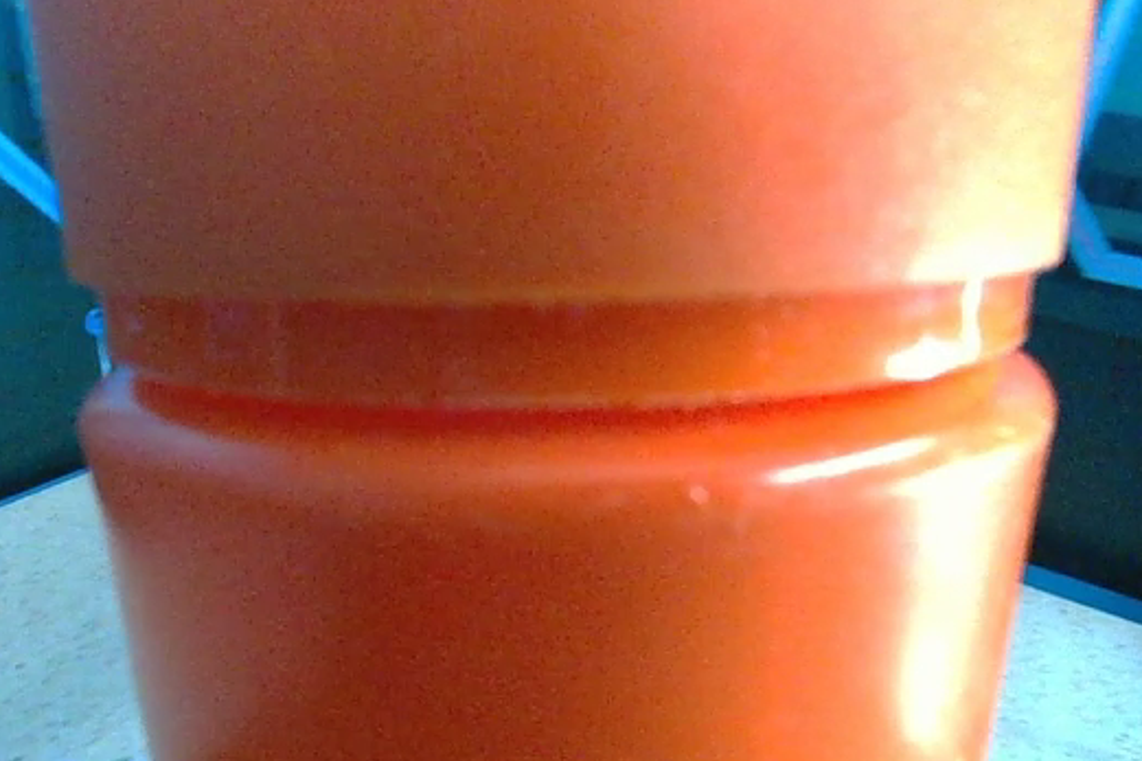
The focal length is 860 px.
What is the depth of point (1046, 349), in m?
0.577
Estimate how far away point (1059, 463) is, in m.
0.599
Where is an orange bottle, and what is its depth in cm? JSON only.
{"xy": [564, 430], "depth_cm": 4.1}
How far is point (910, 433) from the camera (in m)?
0.044
